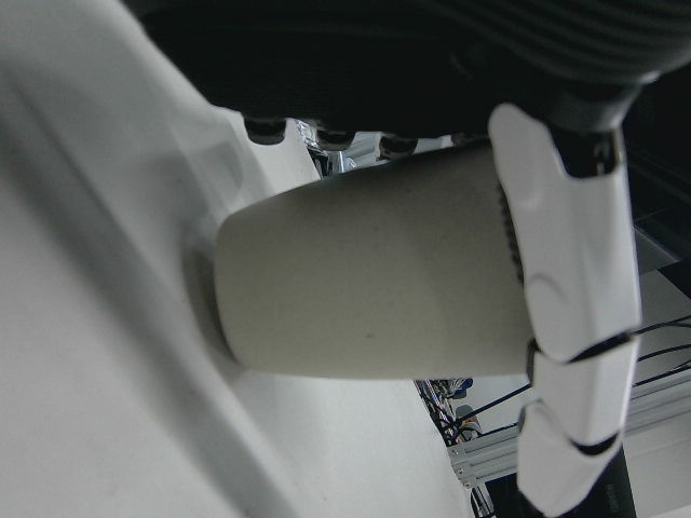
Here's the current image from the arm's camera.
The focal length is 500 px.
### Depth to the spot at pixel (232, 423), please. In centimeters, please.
I'd say 14.7 cm.

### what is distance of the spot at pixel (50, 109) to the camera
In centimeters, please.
The depth is 11.8 cm.

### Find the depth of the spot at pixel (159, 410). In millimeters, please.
I'd estimate 116 mm.

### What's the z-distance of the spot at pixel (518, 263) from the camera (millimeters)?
Roughly 95 mm.

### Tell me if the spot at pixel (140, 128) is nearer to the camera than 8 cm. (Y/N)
N

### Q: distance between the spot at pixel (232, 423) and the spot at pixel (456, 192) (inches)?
It's about 3.7 in.

